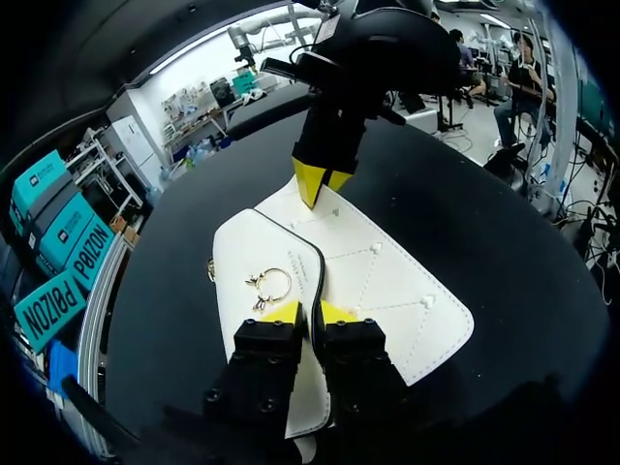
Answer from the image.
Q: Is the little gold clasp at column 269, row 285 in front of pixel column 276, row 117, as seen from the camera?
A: Yes.
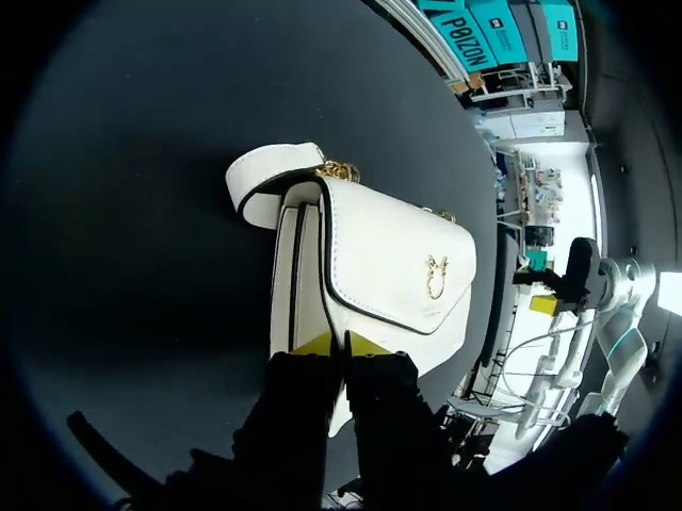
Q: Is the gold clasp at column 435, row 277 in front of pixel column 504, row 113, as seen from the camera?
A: Yes.
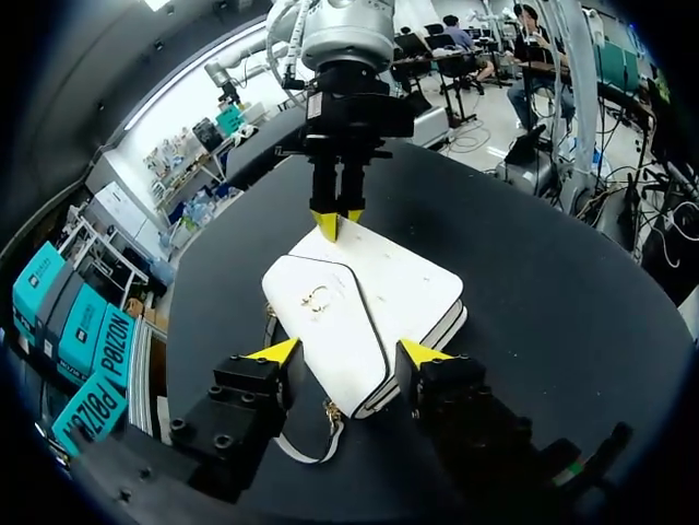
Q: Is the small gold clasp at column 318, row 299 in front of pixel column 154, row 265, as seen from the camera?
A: Yes.
